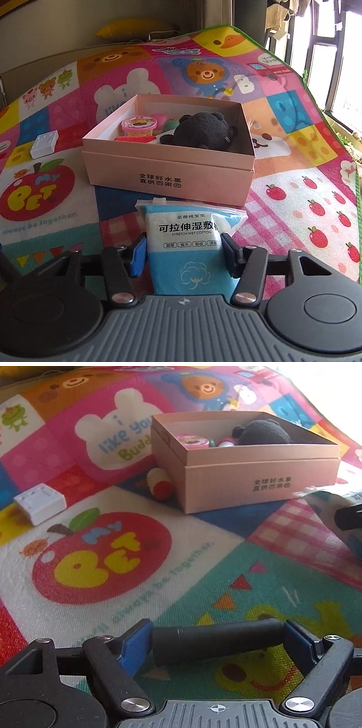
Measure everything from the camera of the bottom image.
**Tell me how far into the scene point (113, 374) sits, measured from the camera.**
465 mm.

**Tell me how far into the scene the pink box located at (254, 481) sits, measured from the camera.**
280 mm.

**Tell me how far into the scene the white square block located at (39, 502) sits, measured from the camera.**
299 mm.

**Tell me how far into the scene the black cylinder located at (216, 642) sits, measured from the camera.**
134 mm.

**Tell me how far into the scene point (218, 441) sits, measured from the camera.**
430 mm.

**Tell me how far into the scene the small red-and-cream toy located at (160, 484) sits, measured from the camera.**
304 mm.

